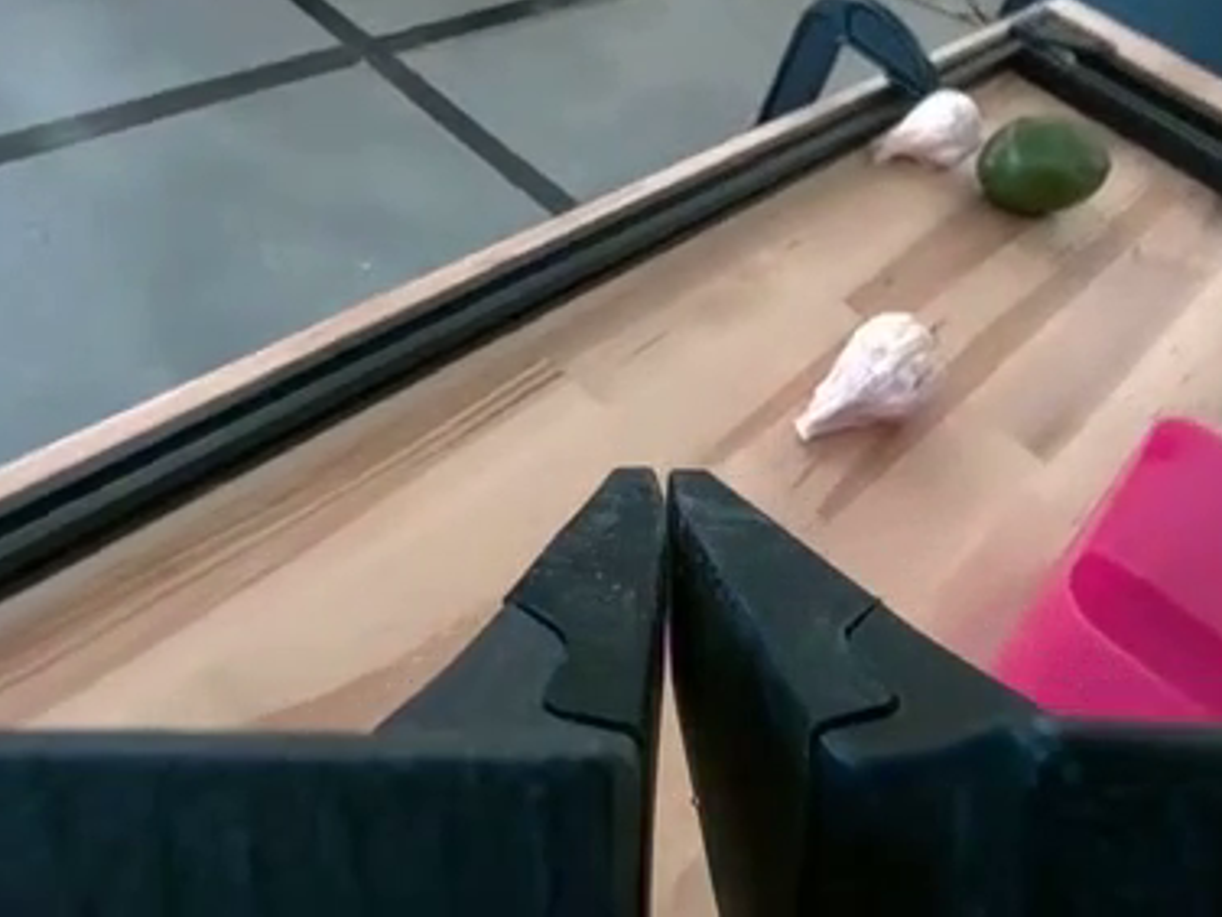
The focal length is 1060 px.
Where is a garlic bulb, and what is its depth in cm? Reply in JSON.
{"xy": [875, 385], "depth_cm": 41.7}
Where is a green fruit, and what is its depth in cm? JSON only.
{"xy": [1041, 167], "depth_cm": 56.2}
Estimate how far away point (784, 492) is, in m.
0.398
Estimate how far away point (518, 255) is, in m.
0.442
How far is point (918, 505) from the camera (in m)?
0.409
